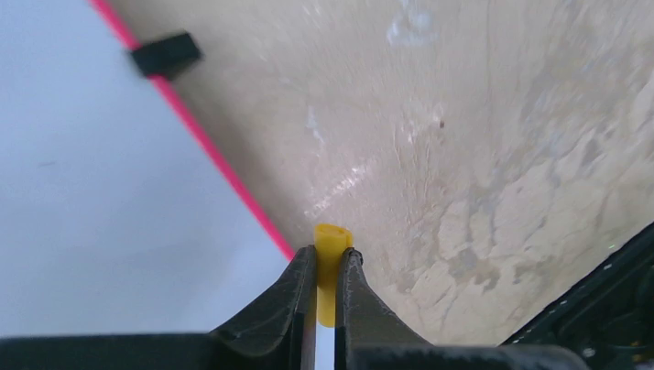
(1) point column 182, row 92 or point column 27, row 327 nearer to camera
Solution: Point column 27, row 327
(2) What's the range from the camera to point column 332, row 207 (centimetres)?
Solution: 24.9 cm
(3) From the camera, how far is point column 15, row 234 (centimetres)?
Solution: 14.9 cm
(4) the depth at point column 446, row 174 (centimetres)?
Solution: 26.0 cm
